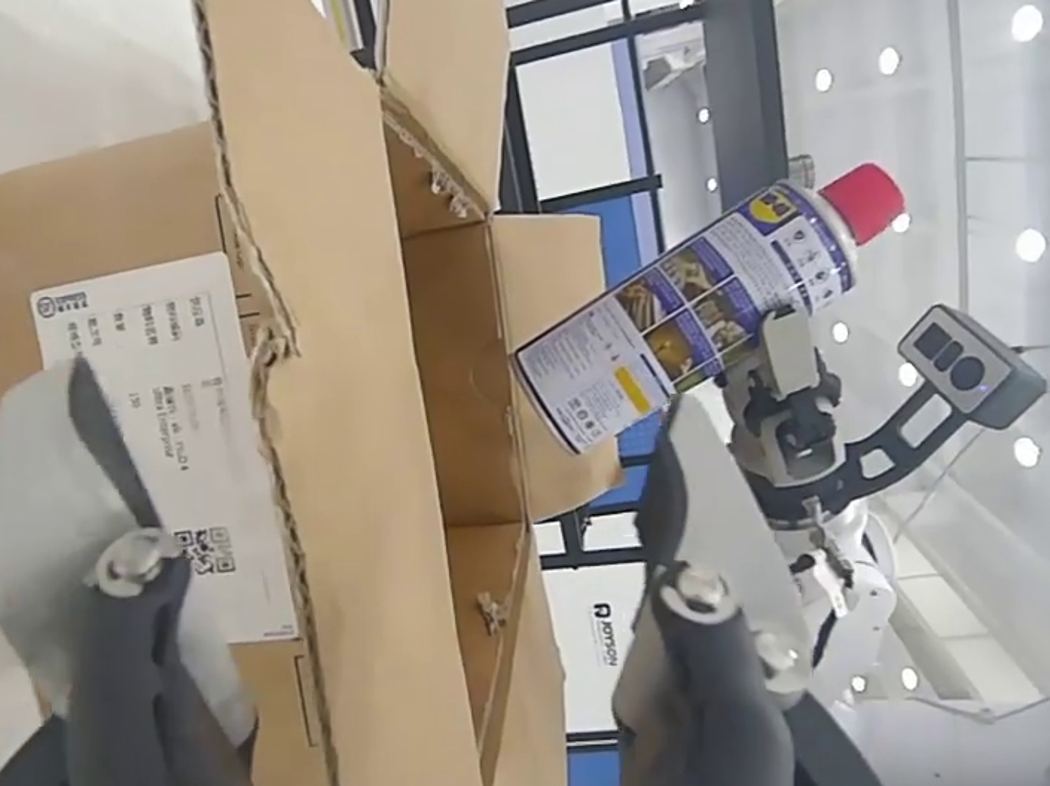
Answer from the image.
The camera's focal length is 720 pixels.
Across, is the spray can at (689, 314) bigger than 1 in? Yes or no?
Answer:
yes
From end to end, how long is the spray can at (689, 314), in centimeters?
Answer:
19.7 cm
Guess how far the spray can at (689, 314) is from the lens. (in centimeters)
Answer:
33.3 cm
